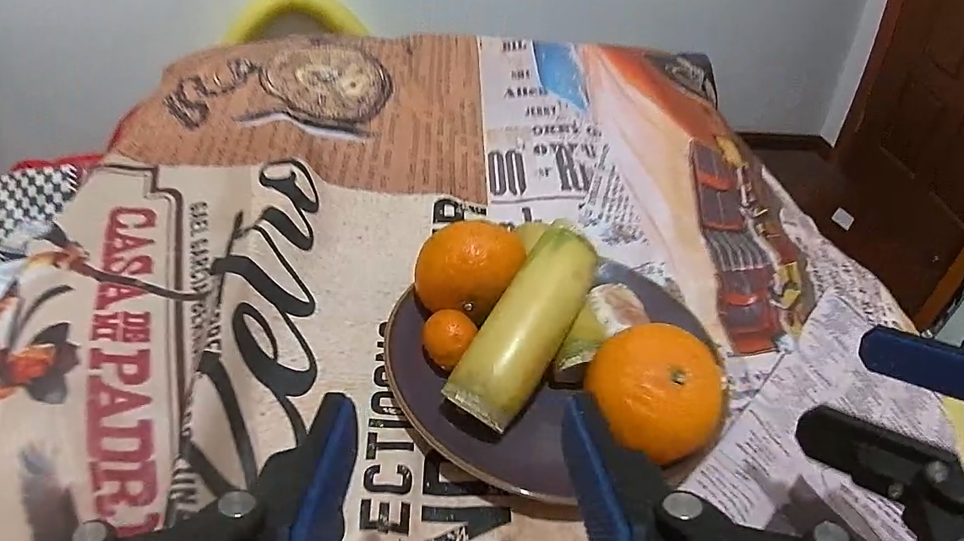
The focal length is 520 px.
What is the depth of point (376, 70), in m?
0.49
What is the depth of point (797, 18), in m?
1.41
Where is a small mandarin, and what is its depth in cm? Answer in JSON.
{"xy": [451, 338], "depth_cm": 26.1}
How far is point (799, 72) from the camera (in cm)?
158.8
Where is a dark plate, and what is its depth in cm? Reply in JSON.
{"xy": [530, 456], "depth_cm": 23.8}
